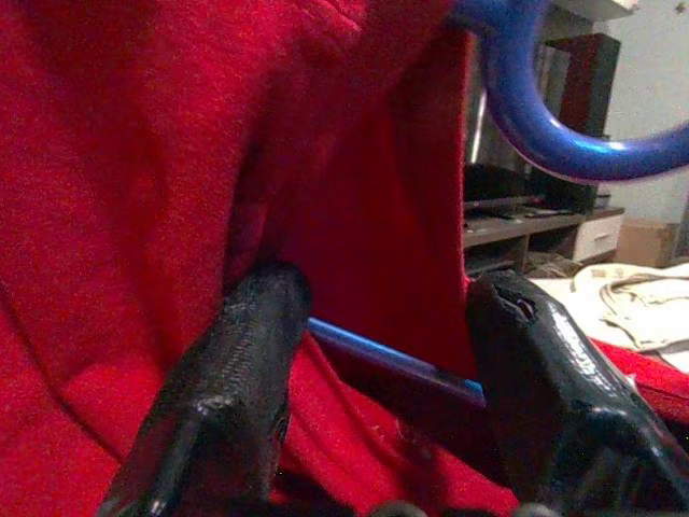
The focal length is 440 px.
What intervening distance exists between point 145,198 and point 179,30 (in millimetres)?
32

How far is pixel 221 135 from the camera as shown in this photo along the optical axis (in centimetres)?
7.5

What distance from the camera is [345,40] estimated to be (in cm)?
7.4

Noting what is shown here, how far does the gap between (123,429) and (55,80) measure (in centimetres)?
7.7

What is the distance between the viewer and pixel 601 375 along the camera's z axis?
64mm

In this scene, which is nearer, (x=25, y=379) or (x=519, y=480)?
(x=519, y=480)

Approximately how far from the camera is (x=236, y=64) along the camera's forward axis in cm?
7.1

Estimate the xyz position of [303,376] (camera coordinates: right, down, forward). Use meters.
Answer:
(-0.011, 0.029, 0.107)

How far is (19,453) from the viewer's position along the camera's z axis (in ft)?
0.34

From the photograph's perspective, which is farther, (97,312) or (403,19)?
(97,312)

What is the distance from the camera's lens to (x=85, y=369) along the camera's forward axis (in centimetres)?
10.4

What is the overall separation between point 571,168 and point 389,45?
0.04m

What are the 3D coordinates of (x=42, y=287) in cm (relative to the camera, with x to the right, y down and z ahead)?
(-6.5, 0.6, 9.3)

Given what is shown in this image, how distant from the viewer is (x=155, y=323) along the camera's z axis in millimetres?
98

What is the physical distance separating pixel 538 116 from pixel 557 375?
0.136ft

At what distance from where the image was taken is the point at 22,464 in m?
0.10

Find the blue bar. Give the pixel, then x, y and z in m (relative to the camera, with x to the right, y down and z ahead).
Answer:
(388,361), at (0.010, 0.025, 0.105)
